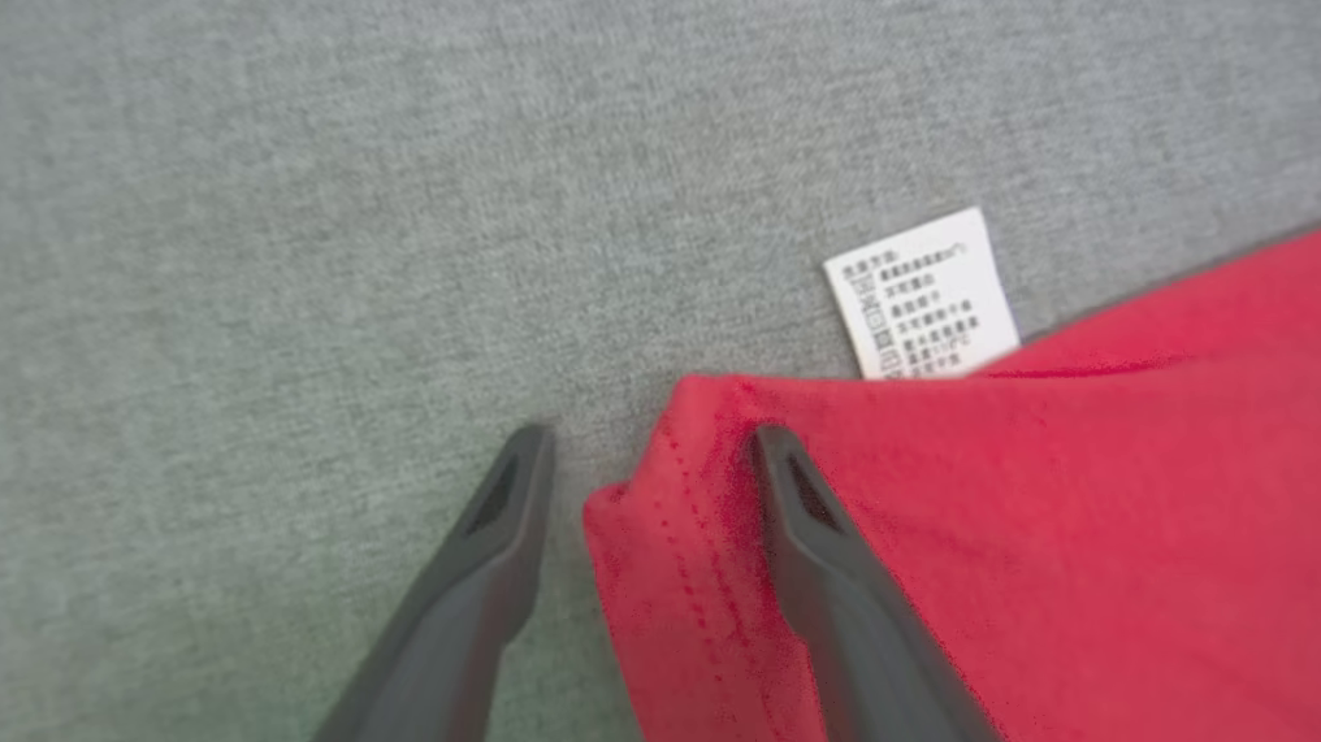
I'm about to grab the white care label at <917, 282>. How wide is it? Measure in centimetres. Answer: 2.5 cm
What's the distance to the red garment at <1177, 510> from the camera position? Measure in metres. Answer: 0.100 m
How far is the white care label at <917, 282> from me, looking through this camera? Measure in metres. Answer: 0.097 m
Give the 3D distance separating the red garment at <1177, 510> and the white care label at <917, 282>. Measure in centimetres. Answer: 5.6 cm
